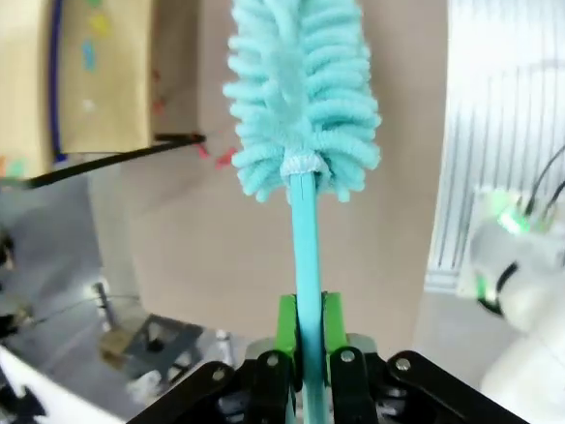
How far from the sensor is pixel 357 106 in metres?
0.136

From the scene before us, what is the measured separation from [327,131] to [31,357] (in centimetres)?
435.1

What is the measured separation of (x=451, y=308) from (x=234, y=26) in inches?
48.83

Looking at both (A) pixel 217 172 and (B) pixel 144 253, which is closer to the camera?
(A) pixel 217 172

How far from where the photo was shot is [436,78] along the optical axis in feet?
1.520

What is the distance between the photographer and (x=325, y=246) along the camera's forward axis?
59.0 cm

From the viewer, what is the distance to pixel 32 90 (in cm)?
26.2

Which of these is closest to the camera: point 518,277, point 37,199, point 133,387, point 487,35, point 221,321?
point 518,277

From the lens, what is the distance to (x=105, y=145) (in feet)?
1.537

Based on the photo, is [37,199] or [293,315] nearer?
[293,315]

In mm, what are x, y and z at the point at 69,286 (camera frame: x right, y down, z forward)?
(-1631, 561, 2303)

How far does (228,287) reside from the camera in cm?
67.4

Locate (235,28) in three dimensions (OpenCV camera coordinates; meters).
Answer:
(-0.075, -0.289, 0.499)

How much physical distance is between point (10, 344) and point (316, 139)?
4750mm

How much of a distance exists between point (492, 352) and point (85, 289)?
2.539m

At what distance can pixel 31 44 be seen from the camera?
0.816 ft

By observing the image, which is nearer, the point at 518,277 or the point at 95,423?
the point at 518,277

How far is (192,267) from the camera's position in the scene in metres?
0.685

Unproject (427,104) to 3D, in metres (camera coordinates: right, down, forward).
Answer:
(0.216, -0.162, 0.479)

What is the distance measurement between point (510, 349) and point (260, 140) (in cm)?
43.1

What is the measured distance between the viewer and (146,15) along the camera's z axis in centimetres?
39.7

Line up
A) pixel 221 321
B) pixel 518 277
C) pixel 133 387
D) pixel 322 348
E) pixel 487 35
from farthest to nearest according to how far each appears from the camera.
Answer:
pixel 133 387, pixel 221 321, pixel 487 35, pixel 518 277, pixel 322 348

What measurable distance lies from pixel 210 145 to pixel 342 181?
48.6 cm
